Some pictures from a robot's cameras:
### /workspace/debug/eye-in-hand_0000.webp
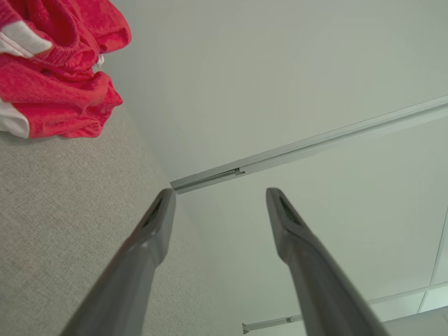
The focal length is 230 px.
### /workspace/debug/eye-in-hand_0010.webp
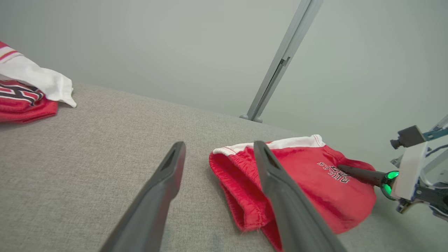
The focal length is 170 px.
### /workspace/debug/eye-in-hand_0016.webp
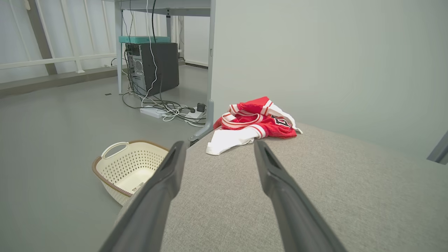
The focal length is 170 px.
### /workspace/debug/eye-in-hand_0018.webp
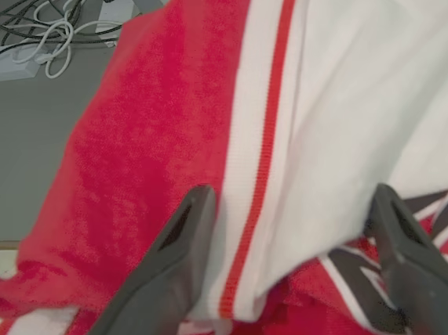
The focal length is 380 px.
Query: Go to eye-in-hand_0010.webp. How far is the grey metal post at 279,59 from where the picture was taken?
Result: The image puts the grey metal post at 279,59 at a depth of 62.5 centimetres.
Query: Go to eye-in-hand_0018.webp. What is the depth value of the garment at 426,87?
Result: The garment at 426,87 appears at a camera distance of 9.8 centimetres.
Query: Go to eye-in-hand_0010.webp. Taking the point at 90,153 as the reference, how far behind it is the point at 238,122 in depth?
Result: The depth of the point at 238,122 exceeds that of the point at 90,153 by 19.8 centimetres.
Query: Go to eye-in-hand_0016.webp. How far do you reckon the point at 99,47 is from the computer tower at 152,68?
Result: A straight line from the point at 99,47 to the computer tower at 152,68 would be 107.9 centimetres long.
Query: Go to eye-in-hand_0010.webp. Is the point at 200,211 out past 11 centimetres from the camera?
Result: Yep
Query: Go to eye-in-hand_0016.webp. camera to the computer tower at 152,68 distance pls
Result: The computer tower at 152,68 has a depth from the camera of 157.7 centimetres.
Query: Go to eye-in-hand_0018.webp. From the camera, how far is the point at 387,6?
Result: The range from the camera to the point at 387,6 is 10.9 centimetres.
